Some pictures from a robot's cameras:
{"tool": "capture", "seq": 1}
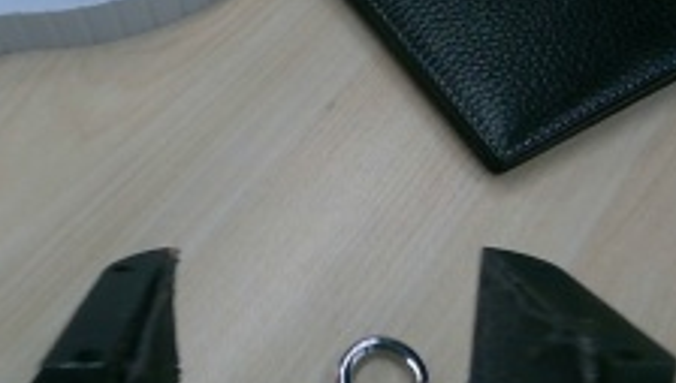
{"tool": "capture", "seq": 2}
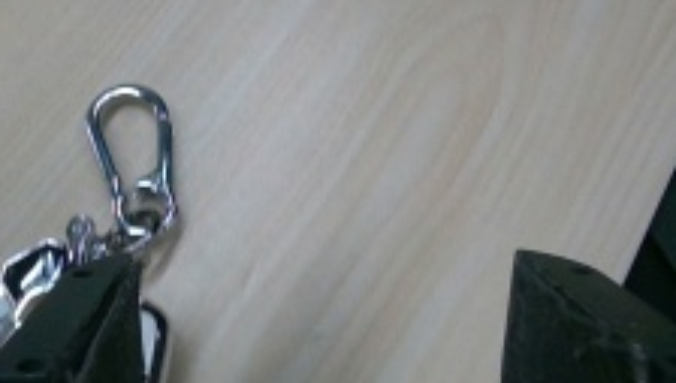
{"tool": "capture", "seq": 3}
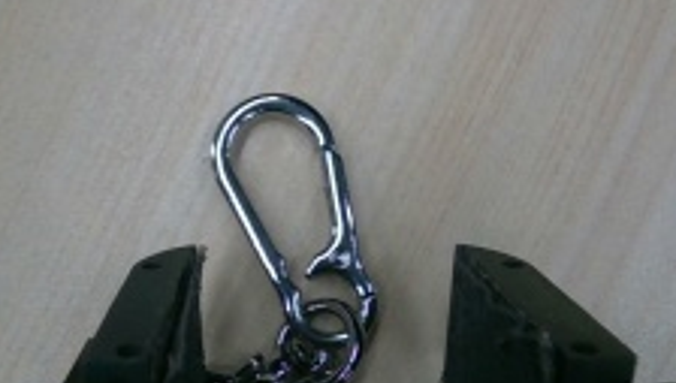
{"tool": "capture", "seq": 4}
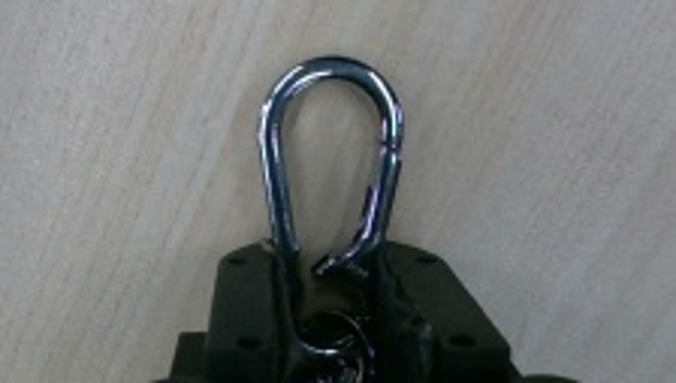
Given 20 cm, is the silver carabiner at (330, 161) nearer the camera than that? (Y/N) Y
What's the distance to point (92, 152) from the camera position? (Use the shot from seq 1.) The depth is 18.8 cm.
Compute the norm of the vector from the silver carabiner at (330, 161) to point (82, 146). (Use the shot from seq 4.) It comes to 3.9 cm.
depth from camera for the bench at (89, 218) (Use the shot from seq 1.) The bench at (89, 218) sits about 17.7 cm away.
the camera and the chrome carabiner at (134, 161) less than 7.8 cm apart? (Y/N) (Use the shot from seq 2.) N
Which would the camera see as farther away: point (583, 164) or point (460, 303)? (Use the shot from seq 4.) It's point (583, 164).
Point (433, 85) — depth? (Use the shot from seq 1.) 19.3 cm.
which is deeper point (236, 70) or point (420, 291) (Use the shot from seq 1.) Probably point (236, 70).
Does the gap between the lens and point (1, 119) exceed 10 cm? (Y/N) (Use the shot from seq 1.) Y
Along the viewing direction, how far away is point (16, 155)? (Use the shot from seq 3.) The camera is 11.7 cm from point (16, 155).
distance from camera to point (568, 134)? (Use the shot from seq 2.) I'd say 18.7 cm.
